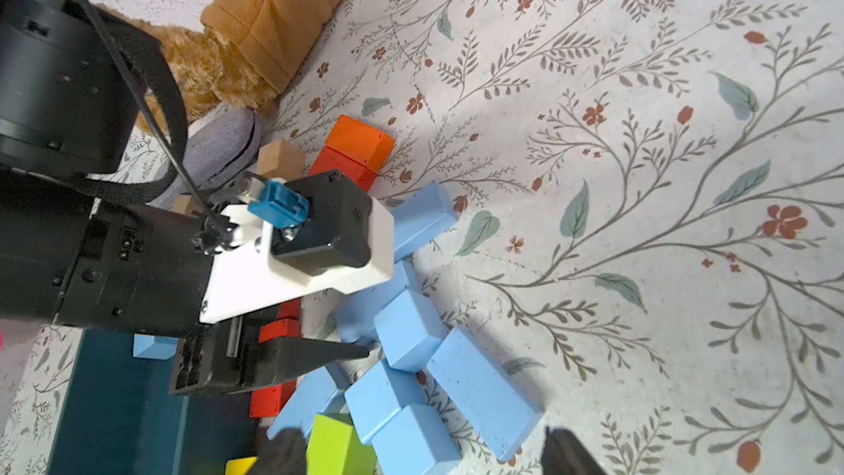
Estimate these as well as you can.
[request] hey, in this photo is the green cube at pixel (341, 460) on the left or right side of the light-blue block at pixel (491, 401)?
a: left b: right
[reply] a
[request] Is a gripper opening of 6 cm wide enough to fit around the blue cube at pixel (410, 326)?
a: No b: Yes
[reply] b
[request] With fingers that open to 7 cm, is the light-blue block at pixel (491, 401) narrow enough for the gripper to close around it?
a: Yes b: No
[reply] a
